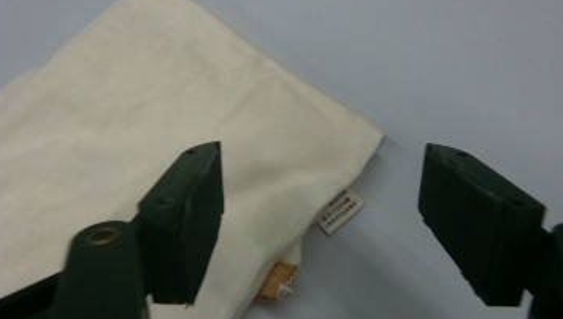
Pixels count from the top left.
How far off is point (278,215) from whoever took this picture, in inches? 5.5 in
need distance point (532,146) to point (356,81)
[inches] 3.2 in
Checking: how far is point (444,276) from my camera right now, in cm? 12.7 cm
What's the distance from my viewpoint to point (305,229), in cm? 13.8 cm
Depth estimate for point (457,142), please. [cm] 14.6 cm
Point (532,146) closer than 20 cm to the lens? Yes
